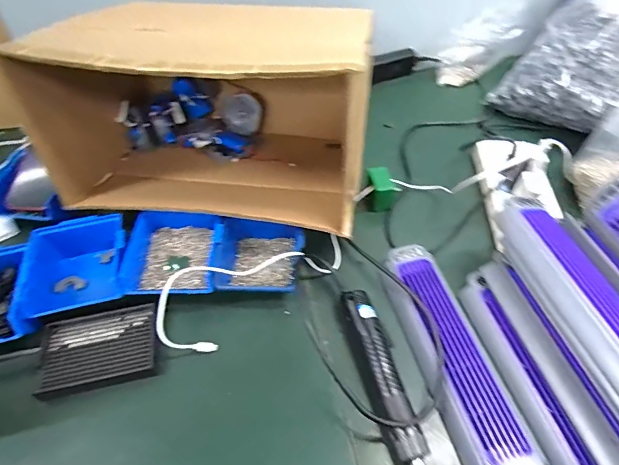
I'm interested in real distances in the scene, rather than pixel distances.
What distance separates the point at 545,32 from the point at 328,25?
1.519 feet

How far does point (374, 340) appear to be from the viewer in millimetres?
475

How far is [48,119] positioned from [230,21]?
0.44 m

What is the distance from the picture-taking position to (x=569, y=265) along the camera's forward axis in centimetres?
44.8

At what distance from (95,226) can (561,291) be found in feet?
2.03

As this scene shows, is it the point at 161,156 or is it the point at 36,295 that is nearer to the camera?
the point at 36,295

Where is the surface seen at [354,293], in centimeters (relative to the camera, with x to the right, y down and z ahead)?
(5.9, 8.0, 51.8)

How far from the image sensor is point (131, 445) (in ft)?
1.48

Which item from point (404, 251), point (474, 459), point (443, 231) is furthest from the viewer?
point (443, 231)

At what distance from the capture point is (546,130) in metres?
0.78

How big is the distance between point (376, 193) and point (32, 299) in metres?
0.51

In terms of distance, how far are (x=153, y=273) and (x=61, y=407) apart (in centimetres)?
19.0

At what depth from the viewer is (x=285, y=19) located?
2.679 feet

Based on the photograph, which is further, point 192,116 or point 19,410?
point 192,116

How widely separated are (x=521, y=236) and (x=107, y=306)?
0.54 metres

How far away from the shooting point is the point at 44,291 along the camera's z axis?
53.4 centimetres

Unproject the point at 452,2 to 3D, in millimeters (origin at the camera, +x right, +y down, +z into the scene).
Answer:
(316, -508, 857)

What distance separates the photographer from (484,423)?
0.42m

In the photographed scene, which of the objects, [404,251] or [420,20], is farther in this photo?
[420,20]

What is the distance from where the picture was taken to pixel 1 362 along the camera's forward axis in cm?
50.9

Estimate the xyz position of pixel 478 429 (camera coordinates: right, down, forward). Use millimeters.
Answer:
(178, 207, 412)

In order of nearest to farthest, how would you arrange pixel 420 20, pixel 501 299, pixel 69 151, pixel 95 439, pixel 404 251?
pixel 95 439 → pixel 501 299 → pixel 404 251 → pixel 420 20 → pixel 69 151

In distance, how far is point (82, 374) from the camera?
48.3cm
